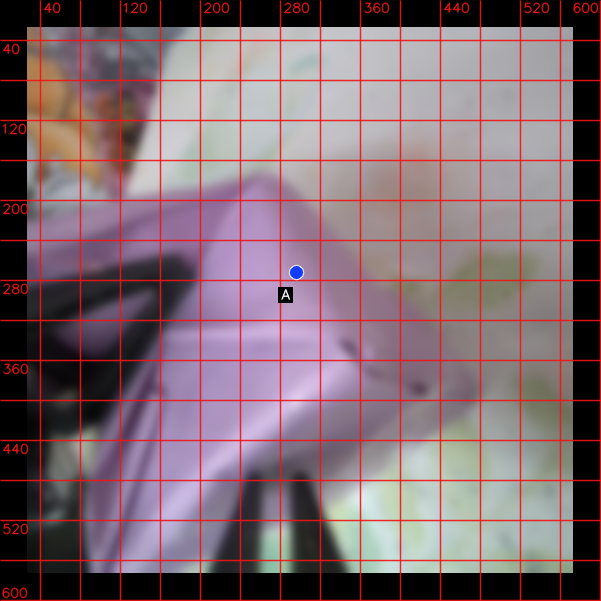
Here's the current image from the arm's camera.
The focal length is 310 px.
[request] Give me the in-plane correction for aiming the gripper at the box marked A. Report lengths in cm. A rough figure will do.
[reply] right by 1, up by 6
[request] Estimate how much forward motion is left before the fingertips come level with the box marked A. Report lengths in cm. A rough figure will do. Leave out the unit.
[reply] 2
